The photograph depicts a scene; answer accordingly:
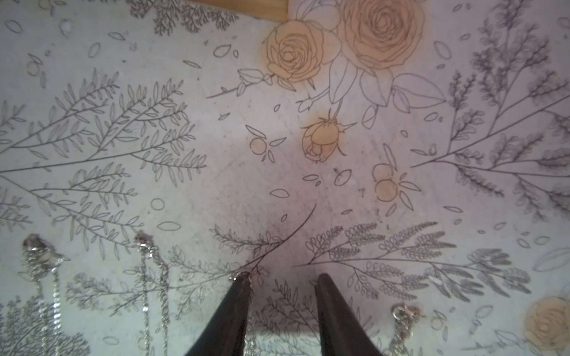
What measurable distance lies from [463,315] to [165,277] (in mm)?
144

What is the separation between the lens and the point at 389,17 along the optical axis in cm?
8.5

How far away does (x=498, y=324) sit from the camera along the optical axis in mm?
97

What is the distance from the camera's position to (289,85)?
8.7 cm

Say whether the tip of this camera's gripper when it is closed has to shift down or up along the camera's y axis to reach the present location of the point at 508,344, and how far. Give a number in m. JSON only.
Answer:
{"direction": "down", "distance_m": 0.027}

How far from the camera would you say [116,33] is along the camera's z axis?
8.4 centimetres

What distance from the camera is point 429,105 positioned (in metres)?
0.089

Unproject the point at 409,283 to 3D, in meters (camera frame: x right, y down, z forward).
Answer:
(0.061, 0.048, 0.094)

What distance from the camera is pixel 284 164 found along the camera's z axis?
0.090 m

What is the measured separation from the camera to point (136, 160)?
0.289ft

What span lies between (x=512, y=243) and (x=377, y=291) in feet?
0.224

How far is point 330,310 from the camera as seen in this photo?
0.238 feet

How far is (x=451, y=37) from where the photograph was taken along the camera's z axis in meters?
0.086

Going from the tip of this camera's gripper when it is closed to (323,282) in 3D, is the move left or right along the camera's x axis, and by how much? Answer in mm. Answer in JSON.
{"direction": "right", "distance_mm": 18}

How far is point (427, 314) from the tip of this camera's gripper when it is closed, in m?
0.071

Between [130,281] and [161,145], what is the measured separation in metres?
0.061

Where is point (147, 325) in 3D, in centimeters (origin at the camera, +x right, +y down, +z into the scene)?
(-6.4, 6.6, 9.4)

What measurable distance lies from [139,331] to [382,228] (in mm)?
123

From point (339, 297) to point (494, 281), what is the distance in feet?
0.268

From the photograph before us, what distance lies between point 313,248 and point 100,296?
3.98 inches

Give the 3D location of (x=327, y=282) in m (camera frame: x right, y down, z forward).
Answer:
(0.020, 0.044, 0.088)

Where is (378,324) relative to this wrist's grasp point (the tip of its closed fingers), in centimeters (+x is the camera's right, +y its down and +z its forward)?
(4.6, 1.6, 0.0)
